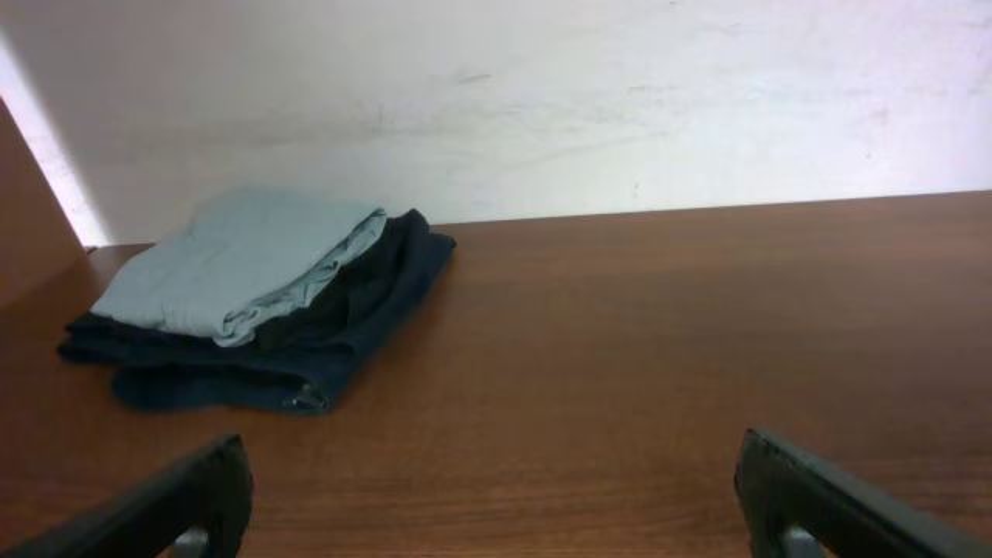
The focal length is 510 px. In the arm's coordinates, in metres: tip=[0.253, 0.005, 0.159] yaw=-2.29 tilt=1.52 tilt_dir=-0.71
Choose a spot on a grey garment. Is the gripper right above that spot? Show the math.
Grey garment: at (242, 270)
Where the gripper would land: below the picture
Error right in the picture: about -0.219 m
Error up in the picture: about 0.294 m
Picture right, in the arm's axes = (cos(yaw), sin(yaw)) = (cos(-2.29), sin(-2.29)) = (-0.659, -0.752)
Picture up, in the arm's axes = (-sin(yaw), cos(yaw)) = (0.752, -0.659)
Move = error right * picture right + error up * picture up = -0.219 * (-0.659, -0.752) + 0.294 * (0.752, -0.659) = (0.365, -0.029) m
New position = tip + move = (0.253, 0.005) + (0.365, -0.029) = (0.618, -0.024) m
Distance to move = sqrt(0.365^2 + (-0.029)^2) = 0.366 m
Lined up (within 0.02 m)? 0.366 >= 0.02, so no
